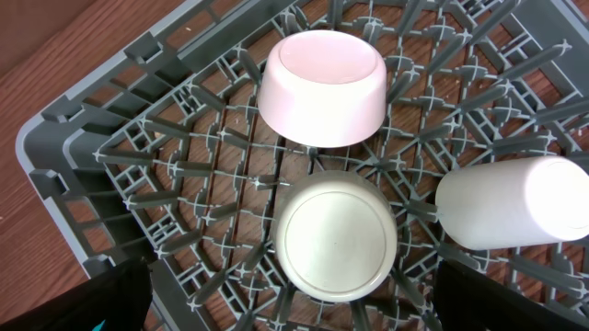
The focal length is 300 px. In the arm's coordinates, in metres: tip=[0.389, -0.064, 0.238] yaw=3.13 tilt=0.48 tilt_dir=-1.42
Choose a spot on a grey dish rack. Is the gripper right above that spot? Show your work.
Grey dish rack: pixel (75, 146)
Going straight down, the gripper lands at: (307, 216)
Offset right in the picture ≈ -0.244 m
Offset up in the picture ≈ 0.061 m
Picture right, in the arm's axes = (cos(yaw), sin(yaw)) = (cos(3.13), sin(3.13)) = (-1.000, 0.012)
Picture up, in the arm's axes = (-sin(yaw), cos(yaw)) = (-0.012, -1.000)
Move = offset right × picture right + offset up × picture up = -0.244 × (-1.000, 0.012) + 0.061 × (-0.012, -1.000) = (0.243, -0.064) m
Target = tip + move = (0.389, -0.064) + (0.243, -0.064) = (0.632, -0.128) m
Length of the move = √(0.243² + (-0.064)²) = 0.251 m
Lined up (within 0.02 m)? 0.251 ≥ 0.02, so no
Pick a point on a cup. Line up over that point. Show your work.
Cup: pixel (515, 211)
Going straight down, the gripper lands at: (307, 216)
Offset right in the picture ≈ 0.141 m
Offset up in the picture ≈ 0.009 m
Picture right, in the arm's axes = (cos(yaw), sin(yaw)) = (cos(3.13), sin(3.13)) = (-1.000, 0.012)
Picture up, in the arm's axes = (-sin(yaw), cos(yaw)) = (-0.012, -1.000)
Move = offset right × picture right + offset up × picture up = 0.141 × (-1.000, 0.012) + 0.009 × (-0.012, -1.000) = (-0.141, -0.007) m
Target = tip + move = (0.389, -0.064) + (-0.141, -0.007) = (0.248, -0.071) m
Length of the move = √((-0.141)² + (-0.007)²) = 0.141 m
Lined up before the move (within 0.02 m)? 0.141 ≥ 0.02, so no
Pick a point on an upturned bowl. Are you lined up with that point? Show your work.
Upturned bowl: pixel (321, 87)
Going straight down, the gripper lands at: (307, 216)
Offset right in the picture ≈ 0.011 m
Offset up in the picture ≈ 0.096 m
Picture right, in the arm's axes = (cos(yaw), sin(yaw)) = (cos(3.13), sin(3.13)) = (-1.000, 0.012)
Picture up, in the arm's axes = (-sin(yaw), cos(yaw)) = (-0.012, -1.000)
Move = offset right × picture right + offset up × picture up = 0.011 × (-1.000, 0.012) + 0.096 × (-0.012, -1.000) = (-0.012, -0.096) m
Target = tip + move = (0.389, -0.064) + (-0.012, -0.096) = (0.377, -0.160) m
Length of the move = √((-0.012)² + (-0.096)²) = 0.097 m
Lined up (within 0.02 m)? 0.097 ≥ 0.02, so no
